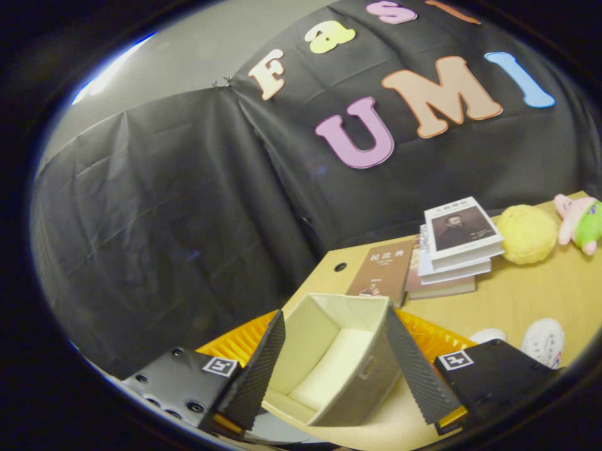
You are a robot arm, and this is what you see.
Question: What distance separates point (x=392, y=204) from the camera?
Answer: 80.1 cm

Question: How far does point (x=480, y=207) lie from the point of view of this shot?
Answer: 39.7 cm

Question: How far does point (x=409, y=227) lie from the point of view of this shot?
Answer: 80.6 cm

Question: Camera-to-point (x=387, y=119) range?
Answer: 61.3 cm

